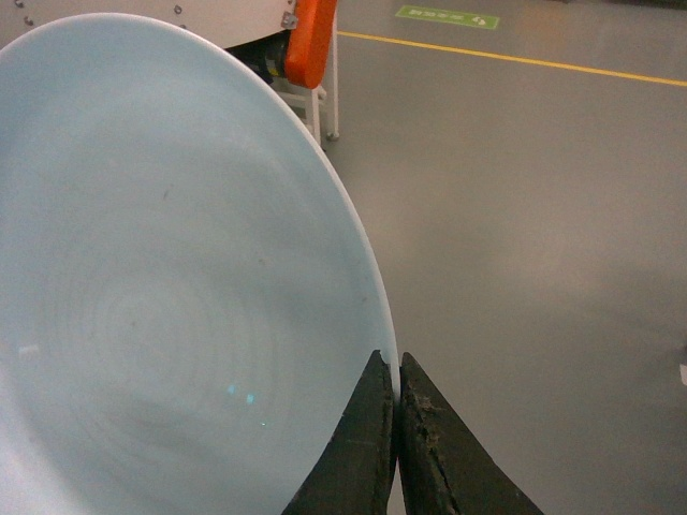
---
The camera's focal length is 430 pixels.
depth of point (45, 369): 15.1 centimetres
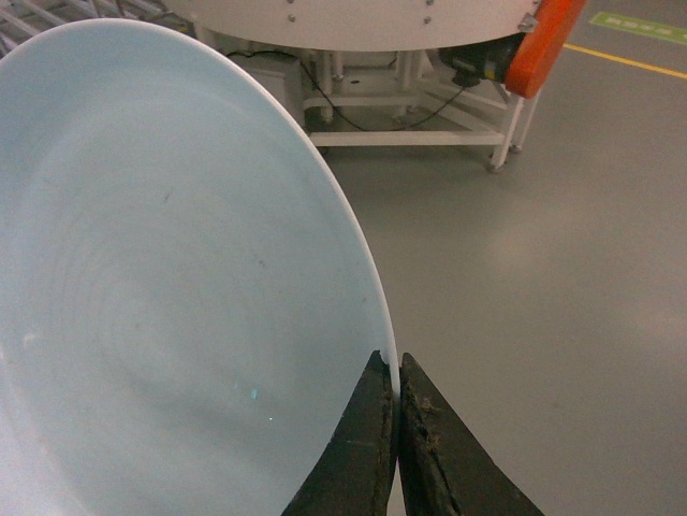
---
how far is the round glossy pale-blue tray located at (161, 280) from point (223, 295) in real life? 2.3 centimetres
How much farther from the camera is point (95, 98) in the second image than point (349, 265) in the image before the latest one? 2.8 centimetres
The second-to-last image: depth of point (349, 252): 9.7 centimetres
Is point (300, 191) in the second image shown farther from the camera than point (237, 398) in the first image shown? no
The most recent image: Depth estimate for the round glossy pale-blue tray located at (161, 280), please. 13.2 centimetres
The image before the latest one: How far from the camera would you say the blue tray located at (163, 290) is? 13.4 centimetres
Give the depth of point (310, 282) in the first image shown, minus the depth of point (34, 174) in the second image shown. -3.5 centimetres
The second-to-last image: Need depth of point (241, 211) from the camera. 12.0 centimetres
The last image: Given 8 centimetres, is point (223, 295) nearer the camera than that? no
